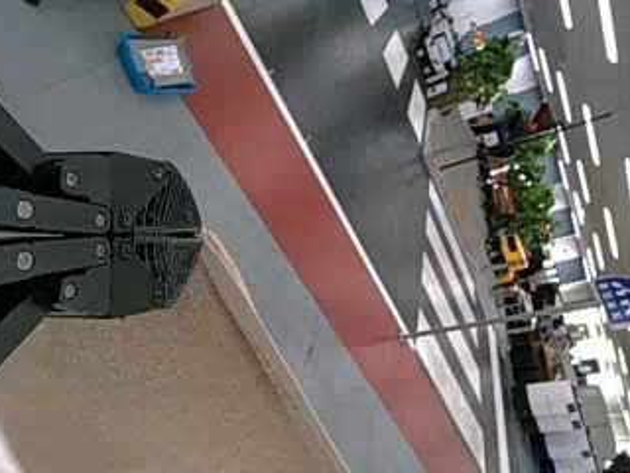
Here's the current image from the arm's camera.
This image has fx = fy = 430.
How far into the scene is the blue tray at 130,67, counting from the camera? In m, please. Return JSON.
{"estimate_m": 1.73}
How far into the scene is the spot at pixel 331,30, counting from the camera? In m, please. Return JSON.
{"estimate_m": 4.23}
How far into the scene is the spot at pixel 148,111, counting from the camera? In m, please. Return JSON.
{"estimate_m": 1.79}
How far into the scene is the spot at pixel 402,38, counting from the camera? In m, please. Return JSON.
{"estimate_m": 7.65}
How far into the scene is the spot at pixel 432,239, counting from the camera? In m, please. Return JSON.
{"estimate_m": 5.47}
How far into the scene is the spot at pixel 302,135, counting from the camera? In m, please. Return JSON.
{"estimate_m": 3.00}
